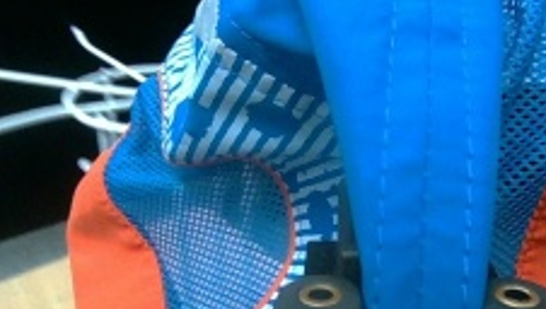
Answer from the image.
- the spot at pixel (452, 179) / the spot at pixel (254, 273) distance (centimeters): 6.9
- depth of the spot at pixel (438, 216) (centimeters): 7.3
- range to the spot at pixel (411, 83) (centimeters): 7.8
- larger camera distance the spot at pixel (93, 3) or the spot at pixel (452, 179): spot at pixel (93, 3)
